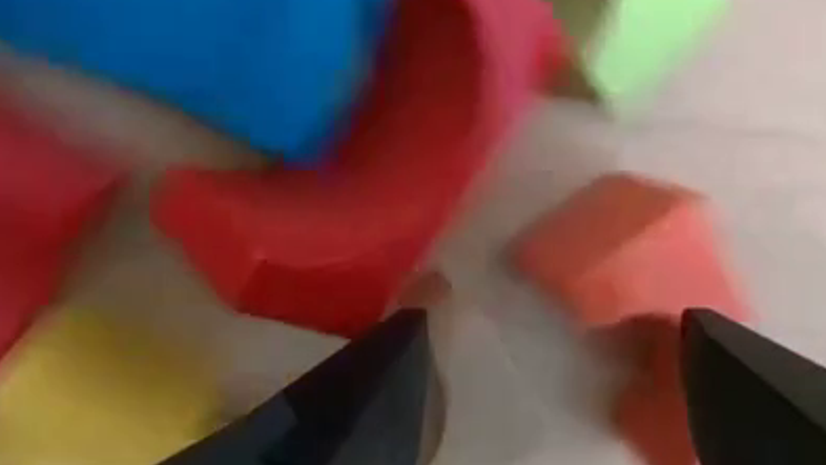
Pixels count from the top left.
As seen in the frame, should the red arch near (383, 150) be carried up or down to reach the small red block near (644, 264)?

down

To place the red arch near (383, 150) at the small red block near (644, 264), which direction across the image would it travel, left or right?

right

